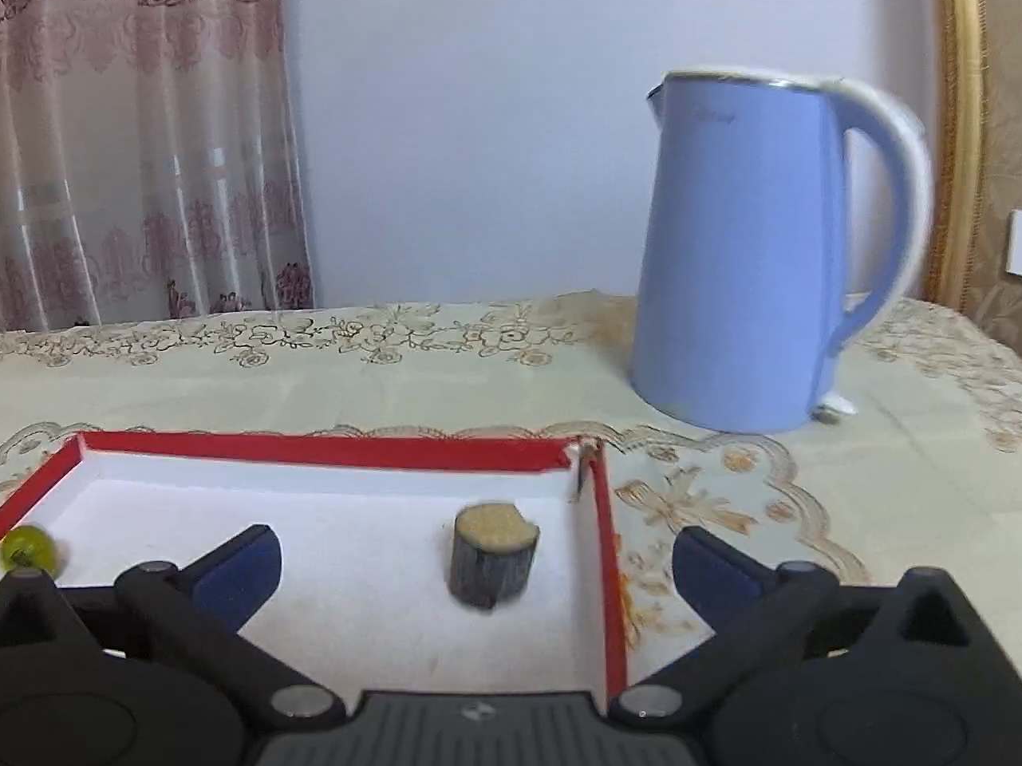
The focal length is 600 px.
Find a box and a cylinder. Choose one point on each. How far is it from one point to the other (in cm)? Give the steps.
Box: pixel (336, 451), depth: about 30.7 cm
Cylinder: pixel (493, 554), depth: about 22.6 cm
Difference across the image: about 8.6 cm
Depth difference = 30.7 - 22.6 = 8.1 cm
Distance = sqrt(difference across the image^2 + depth difference^2) = sqrt(8.6^2 + 8.1^2) = 11.8 cm
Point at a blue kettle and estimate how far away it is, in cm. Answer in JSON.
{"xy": [751, 255], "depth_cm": 32.5}
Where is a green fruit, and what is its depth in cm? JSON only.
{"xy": [29, 546], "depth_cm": 22.6}
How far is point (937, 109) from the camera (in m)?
0.547
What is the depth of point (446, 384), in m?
0.439
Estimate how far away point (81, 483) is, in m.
0.314
